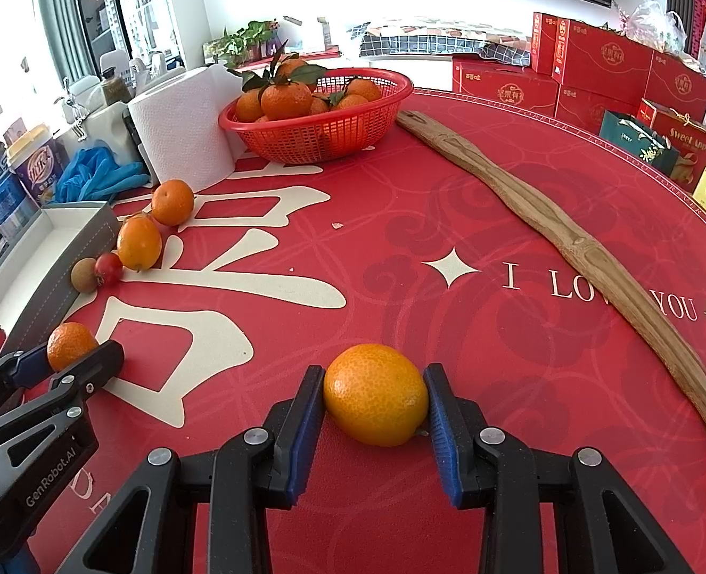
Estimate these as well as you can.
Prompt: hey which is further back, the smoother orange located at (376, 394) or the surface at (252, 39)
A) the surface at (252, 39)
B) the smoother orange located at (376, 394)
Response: A) the surface at (252, 39)

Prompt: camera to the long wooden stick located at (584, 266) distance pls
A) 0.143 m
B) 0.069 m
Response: A) 0.143 m

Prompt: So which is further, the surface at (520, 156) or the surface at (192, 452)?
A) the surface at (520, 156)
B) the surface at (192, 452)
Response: A) the surface at (520, 156)

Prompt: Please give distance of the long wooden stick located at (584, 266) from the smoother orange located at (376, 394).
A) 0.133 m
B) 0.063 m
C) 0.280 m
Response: A) 0.133 m

